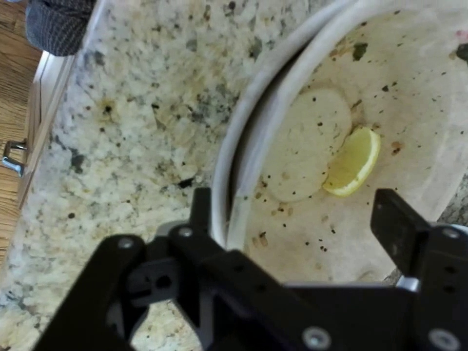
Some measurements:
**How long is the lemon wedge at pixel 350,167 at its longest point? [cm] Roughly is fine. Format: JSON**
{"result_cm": 5}

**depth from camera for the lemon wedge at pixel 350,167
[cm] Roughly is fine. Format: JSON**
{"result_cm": 27}

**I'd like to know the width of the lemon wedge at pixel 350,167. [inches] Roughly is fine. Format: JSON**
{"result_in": 1}

